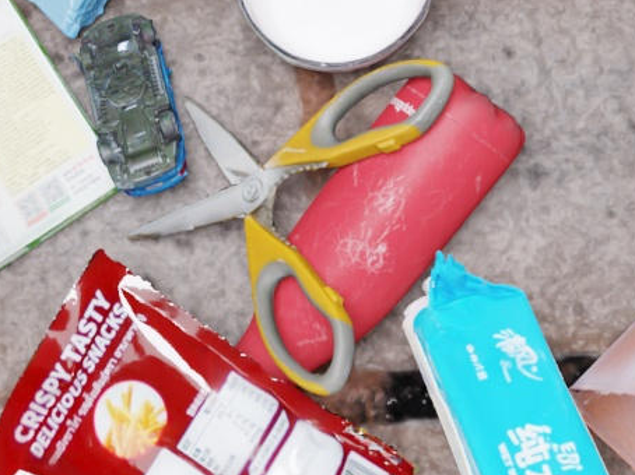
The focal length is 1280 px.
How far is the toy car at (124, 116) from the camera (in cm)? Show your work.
Edge pixels: (111, 17), (155, 194)
Real size across the view ≈ 11.0 cm
Apparent size = √((155 − 111)² + (194 − 17)²) = 182 px
Distance from the camera = focal length × real size / apparent size = 1280 × 11.0 / 182 = 77.4 cm
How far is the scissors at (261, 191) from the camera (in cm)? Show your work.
Edge pixels: (436, 60), (313, 394)
Real size across the view ≈ 19.8 cm
Apparent size = √((436 − 313)² + (394 − 60)²) = 356 px
Distance from the camera = focal length × real size / apparent size = 1280 × 19.8 / 356 = 71.2 cm
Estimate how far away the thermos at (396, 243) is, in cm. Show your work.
Edge pixels: (481, 94), (282, 341)
Real size across the view ≈ 18.0 cm
Apparent size = √((481 − 282)² + (341 − 94)²) = 317 px
Distance from the camera = focal length × real size / apparent size = 1280 × 18.0 / 317 = 72.7 cm
